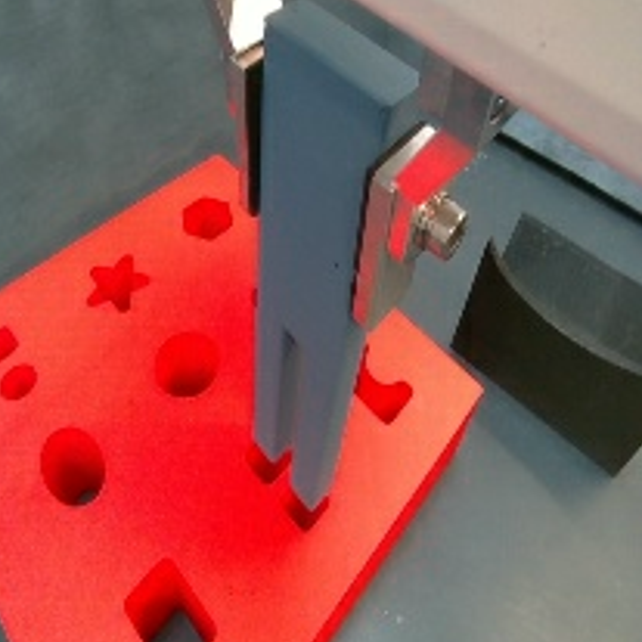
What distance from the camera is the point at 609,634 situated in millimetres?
264

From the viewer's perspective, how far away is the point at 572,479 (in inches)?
12.33

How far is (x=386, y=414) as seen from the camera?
0.284 m

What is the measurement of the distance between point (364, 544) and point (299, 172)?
138mm

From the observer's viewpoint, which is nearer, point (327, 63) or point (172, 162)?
point (327, 63)

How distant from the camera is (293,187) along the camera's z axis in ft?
0.476

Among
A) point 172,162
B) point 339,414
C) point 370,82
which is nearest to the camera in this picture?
point 370,82

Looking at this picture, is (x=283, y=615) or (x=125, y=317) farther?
(x=125, y=317)

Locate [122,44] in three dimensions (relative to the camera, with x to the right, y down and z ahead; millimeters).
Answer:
(-150, -157, 361)

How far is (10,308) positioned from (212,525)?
15.9cm

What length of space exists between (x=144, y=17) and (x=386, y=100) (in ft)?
1.096

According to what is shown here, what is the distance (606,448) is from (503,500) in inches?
2.83

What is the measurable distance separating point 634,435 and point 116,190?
1.192ft

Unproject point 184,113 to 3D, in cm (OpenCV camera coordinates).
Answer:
(-11.1, -12.7, 39.2)

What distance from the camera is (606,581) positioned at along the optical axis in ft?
0.917

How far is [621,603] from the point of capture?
27.4cm

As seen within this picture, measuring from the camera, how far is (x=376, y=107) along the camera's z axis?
11.3 centimetres

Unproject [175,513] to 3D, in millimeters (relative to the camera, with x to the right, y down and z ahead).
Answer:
(-67, 67, 218)

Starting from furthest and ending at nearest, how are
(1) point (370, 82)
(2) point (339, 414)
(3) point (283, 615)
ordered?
1. (3) point (283, 615)
2. (2) point (339, 414)
3. (1) point (370, 82)

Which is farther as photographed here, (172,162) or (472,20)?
(172,162)

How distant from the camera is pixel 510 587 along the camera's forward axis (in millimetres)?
271

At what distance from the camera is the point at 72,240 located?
331 mm

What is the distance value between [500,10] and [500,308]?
263 mm
